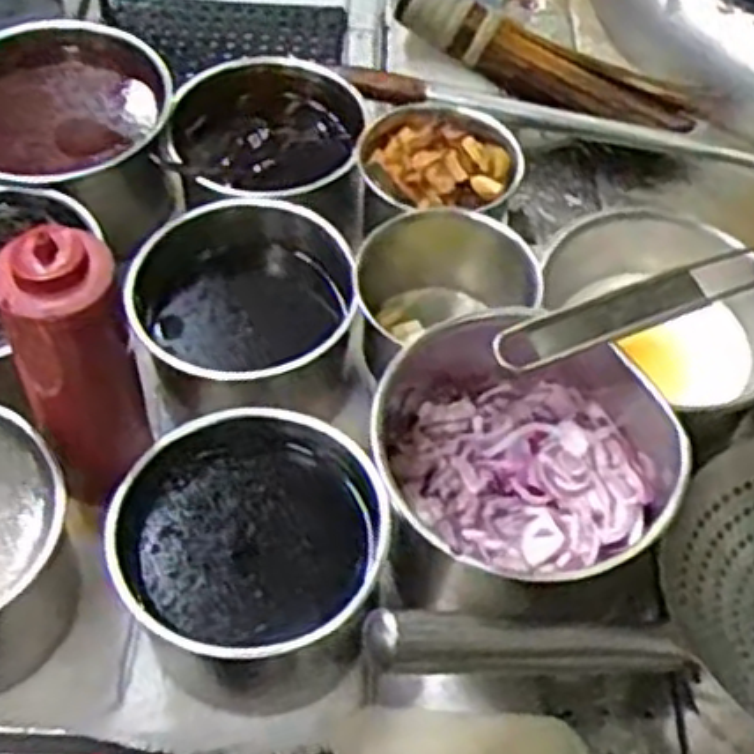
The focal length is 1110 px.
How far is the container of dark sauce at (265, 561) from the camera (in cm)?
67.7
